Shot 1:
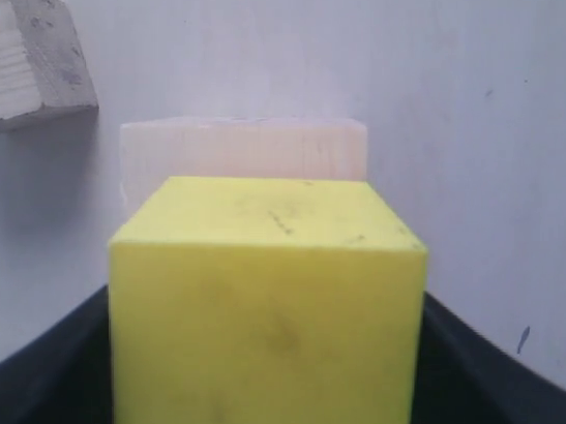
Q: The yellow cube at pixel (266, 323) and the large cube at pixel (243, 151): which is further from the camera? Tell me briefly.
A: The large cube is the farther one.
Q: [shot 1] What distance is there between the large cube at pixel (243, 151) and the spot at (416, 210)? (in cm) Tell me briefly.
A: Somewhere around 11.0 centimeters.
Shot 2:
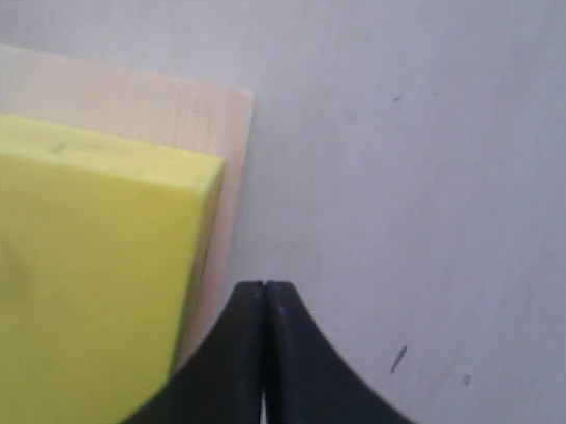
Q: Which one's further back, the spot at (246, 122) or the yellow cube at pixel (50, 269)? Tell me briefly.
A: I think the spot at (246, 122).
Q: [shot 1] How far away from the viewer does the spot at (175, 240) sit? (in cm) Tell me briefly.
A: About 8.9 centimeters.
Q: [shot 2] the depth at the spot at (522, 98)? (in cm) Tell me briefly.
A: The depth is 21.5 centimeters.
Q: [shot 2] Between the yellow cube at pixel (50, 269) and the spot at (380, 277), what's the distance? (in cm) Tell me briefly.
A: Estimated: 17.0 centimeters.
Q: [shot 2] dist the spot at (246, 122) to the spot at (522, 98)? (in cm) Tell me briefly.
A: Best guess: 13.8 centimeters.
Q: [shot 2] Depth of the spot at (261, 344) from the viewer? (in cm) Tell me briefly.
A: Maybe 9.3 centimeters.
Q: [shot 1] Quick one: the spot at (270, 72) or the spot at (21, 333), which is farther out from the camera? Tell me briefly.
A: The spot at (21, 333) is farther.
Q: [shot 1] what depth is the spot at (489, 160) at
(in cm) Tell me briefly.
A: It's roughly 22.9 centimeters from the lens.
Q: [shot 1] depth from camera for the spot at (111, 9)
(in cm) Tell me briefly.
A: Maybe 22.5 centimeters.
